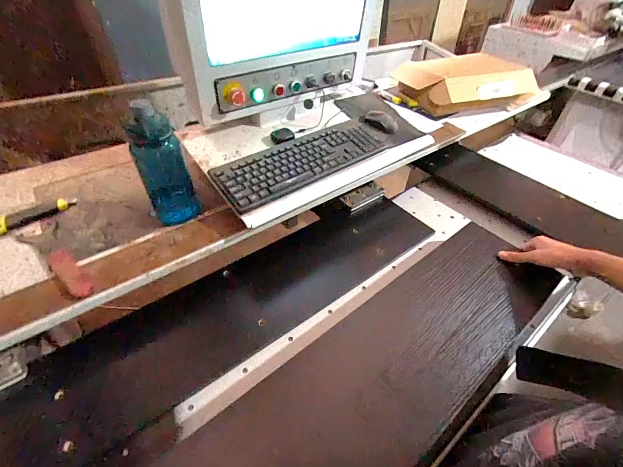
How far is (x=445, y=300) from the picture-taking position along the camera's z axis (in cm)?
58.5

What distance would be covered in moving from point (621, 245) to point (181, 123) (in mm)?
1507

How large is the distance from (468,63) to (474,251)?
0.91 meters

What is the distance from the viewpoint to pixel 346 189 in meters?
0.76

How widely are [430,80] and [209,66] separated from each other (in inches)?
28.14

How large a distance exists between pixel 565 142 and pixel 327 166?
2342 mm

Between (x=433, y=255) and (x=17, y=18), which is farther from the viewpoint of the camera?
(x=17, y=18)

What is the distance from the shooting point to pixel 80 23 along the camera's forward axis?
1.32 metres

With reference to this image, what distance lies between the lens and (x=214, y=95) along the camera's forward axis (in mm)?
661

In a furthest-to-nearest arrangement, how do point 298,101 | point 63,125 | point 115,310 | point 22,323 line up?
point 63,125, point 298,101, point 115,310, point 22,323

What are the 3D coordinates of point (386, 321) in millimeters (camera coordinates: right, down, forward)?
(137, 162, 562)

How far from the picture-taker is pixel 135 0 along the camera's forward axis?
115.9cm

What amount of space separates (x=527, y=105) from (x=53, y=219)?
1488mm

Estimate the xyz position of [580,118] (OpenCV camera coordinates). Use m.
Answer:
(1.802, -0.769, 2.063)

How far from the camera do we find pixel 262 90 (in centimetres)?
72.5

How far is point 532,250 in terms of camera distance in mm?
637

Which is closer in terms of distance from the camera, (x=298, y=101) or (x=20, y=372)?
(x=20, y=372)

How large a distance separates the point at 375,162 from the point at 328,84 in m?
0.25

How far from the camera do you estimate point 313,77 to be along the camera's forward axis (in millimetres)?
788

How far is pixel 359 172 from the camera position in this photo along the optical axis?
75.8 cm

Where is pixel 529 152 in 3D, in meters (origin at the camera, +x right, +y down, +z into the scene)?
(0.822, -0.305, 1.158)

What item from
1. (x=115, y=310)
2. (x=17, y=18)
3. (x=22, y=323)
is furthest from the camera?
(x=17, y=18)

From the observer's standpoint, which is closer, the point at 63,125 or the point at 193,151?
the point at 193,151
